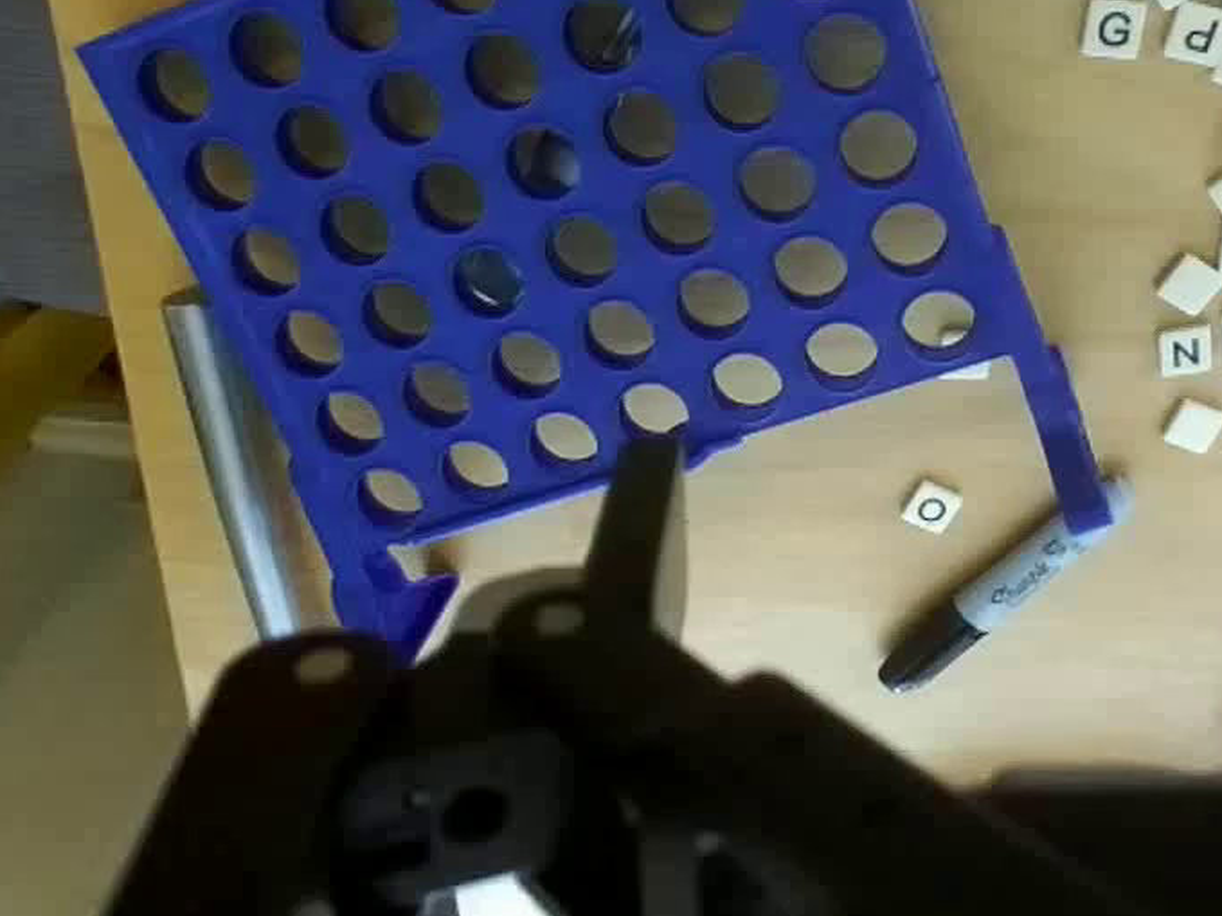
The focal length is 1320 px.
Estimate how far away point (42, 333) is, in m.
1.072
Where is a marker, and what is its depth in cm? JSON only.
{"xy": [961, 621], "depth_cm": 54.8}
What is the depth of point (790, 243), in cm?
44.5
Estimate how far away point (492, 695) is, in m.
0.112
